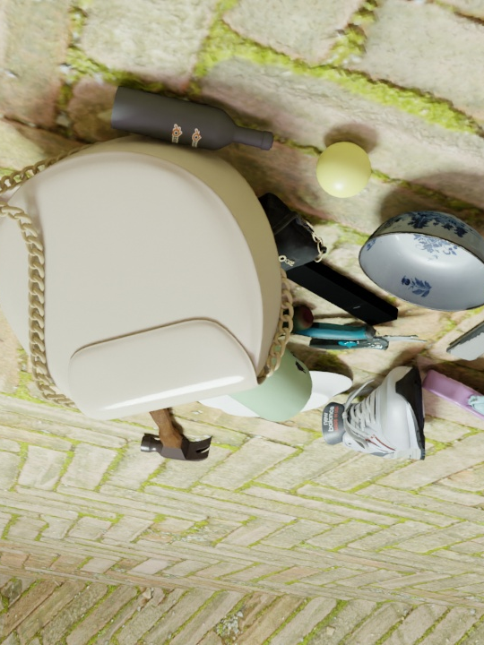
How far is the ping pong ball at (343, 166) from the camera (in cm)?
59.8
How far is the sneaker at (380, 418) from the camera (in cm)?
99.9
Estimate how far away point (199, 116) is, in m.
0.57
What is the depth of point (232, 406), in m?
0.99
